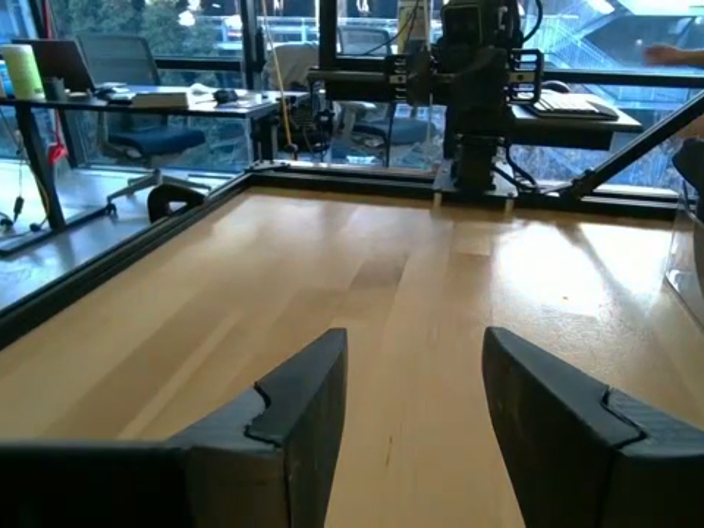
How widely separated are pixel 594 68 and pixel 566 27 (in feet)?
1.095

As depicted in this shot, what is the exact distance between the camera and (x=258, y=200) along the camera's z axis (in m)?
0.749

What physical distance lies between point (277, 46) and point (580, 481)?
3432 millimetres

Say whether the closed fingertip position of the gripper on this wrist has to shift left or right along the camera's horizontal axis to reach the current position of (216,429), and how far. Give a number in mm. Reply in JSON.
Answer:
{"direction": "left", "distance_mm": 33}

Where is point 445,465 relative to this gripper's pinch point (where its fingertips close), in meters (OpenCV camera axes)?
(0.040, 0.100, 0.171)

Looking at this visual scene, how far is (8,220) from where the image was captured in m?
2.977

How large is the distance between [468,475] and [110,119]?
357.3 cm

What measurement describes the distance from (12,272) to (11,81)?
920mm

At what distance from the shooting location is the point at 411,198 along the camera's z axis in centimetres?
76.1

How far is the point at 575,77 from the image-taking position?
3.127m

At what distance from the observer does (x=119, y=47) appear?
3.205 m

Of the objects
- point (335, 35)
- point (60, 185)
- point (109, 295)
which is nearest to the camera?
point (109, 295)

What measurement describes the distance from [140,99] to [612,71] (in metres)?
2.891

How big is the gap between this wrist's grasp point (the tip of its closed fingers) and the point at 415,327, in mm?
312

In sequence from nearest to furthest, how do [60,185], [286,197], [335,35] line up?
[286,197], [335,35], [60,185]

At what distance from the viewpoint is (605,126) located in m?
1.053

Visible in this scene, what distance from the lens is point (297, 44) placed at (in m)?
3.113

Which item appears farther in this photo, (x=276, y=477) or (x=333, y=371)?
(x=333, y=371)

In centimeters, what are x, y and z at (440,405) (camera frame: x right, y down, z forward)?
(6.2, 9.8, 32.6)

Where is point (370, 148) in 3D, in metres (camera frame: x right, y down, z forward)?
(0.121, -0.735, 3.048)

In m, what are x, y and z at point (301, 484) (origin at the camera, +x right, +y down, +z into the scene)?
(-0.007, 0.031, 0.067)

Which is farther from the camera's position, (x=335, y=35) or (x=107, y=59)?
(x=107, y=59)

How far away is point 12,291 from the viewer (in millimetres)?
2269

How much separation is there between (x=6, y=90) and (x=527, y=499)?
2746 millimetres

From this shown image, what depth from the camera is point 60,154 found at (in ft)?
11.562

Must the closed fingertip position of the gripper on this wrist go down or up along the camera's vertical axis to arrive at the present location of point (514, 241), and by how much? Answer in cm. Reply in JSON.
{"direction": "up", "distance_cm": 4.9}

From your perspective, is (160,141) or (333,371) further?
(160,141)
